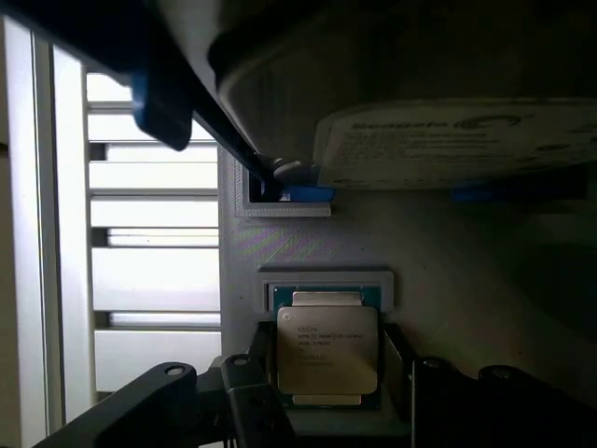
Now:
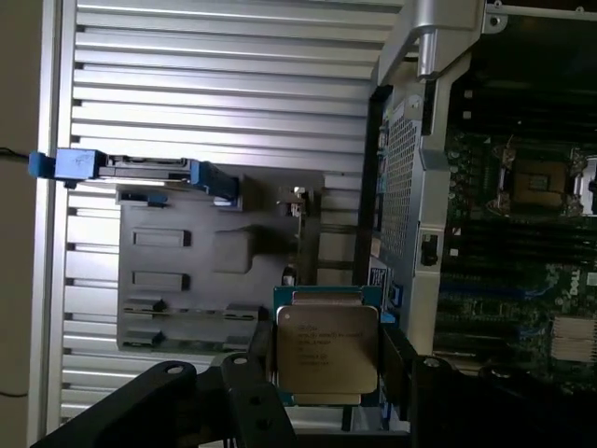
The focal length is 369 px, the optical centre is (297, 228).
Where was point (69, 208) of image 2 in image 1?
[92, 230]
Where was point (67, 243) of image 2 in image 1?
[94, 311]
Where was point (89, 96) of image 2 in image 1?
out of view
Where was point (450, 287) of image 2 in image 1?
out of view
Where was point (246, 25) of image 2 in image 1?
out of view
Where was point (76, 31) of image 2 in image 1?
out of view
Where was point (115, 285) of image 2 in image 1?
hidden
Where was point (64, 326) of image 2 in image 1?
out of view
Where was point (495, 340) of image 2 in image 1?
out of view
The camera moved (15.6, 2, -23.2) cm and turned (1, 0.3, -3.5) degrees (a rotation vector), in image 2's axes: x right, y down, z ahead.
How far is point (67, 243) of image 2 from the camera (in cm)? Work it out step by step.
In image 1: (94, 311)
Lens distortion: small
Without the rotation = (94, 311) rotated by (-1, -0.3, 3.5) degrees = (86, 305)
Shift in y = 305 - 243 = 62 px
Pixels from centre = 305 - 228 = 77 px
Depth = (focal length * move down - pixels from centre * move ahead) / shift = (369 * 2 - 77 * (-23.2)) / 62 = (738 - (-1786.4)) / 62 = 2524.4 / 62 = 40.7 cm
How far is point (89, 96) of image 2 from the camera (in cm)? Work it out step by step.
In image 1: out of view, so can't triangulate
Estimated depth ~ 39.6 cm
